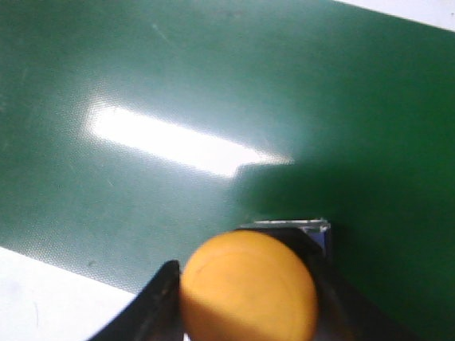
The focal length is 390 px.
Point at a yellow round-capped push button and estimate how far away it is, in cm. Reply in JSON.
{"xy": [250, 306], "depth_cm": 9.3}
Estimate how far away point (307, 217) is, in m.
0.169
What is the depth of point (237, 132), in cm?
17.1
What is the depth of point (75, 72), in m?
0.178
